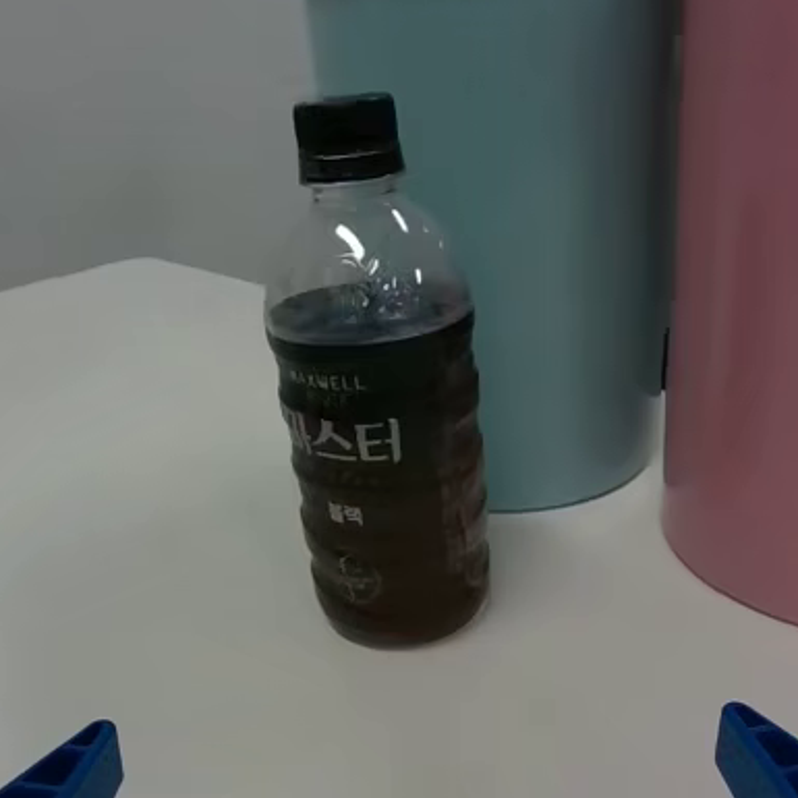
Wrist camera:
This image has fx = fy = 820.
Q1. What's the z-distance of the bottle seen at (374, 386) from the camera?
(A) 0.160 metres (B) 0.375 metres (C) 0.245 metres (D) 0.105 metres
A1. C

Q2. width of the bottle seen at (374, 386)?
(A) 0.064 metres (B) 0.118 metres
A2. A

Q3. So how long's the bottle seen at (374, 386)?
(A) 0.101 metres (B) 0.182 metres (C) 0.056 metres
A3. B

